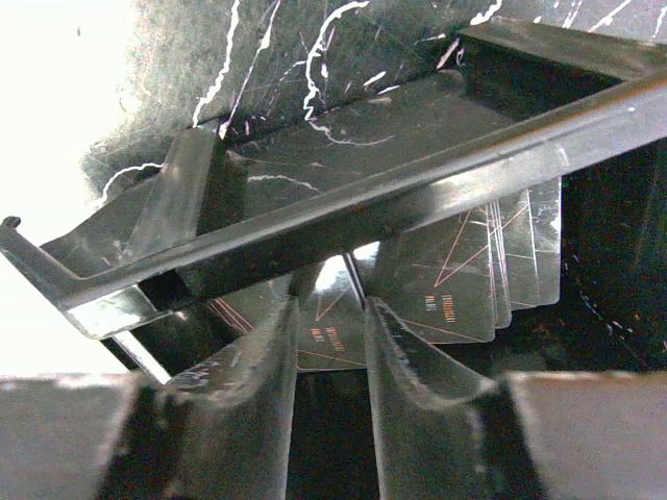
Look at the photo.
What distance is there between the surface at (x=342, y=109) and the surface at (x=187, y=28), in cm? No need to be exact. Leave out the unit.
5
What is the distance between the camera and the surface at (x=342, y=109), in cm? No need to be exact. Leave out the unit.
13
Checking: how far is the surface at (x=325, y=308) from the surface at (x=257, y=182), in cm? No need to be exact. Leave out the unit.
6
